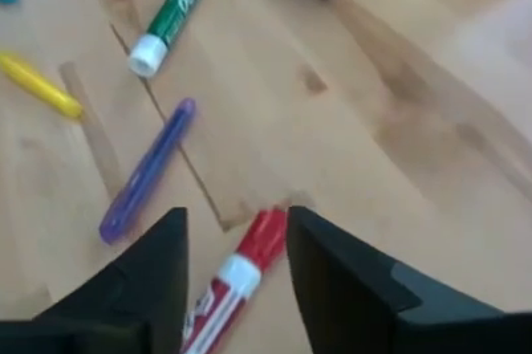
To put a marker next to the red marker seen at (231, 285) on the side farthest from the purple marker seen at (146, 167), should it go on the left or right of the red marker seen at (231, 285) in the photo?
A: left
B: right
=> B
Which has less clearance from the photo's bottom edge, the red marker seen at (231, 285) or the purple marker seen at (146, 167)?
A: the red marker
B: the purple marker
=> A
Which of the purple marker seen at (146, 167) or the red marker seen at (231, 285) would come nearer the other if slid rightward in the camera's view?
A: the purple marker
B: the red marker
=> A
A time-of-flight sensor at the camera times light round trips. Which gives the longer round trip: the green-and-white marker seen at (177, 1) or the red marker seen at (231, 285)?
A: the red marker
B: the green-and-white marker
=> B
